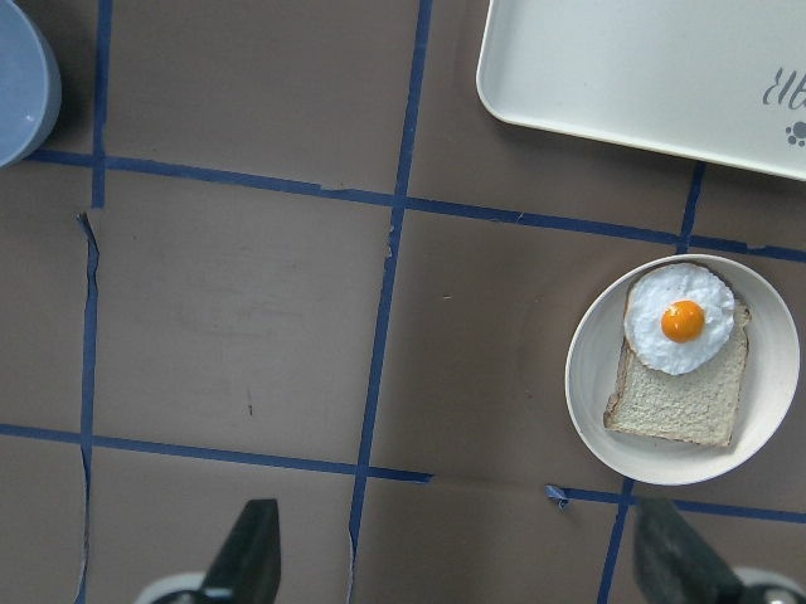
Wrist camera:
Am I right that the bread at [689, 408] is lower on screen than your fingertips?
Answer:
no
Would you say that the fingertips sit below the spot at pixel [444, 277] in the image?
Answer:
yes
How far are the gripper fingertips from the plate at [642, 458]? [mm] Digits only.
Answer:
407
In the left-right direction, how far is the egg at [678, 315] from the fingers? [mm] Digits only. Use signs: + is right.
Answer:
204
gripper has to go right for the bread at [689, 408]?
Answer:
yes
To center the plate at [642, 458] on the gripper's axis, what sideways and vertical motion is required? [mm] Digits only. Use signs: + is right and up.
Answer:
[194, -115]
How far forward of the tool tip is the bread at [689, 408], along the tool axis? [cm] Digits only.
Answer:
33.0
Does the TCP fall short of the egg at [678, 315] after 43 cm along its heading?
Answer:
no
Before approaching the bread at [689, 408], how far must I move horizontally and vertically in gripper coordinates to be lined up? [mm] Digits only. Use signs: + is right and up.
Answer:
[228, -67]
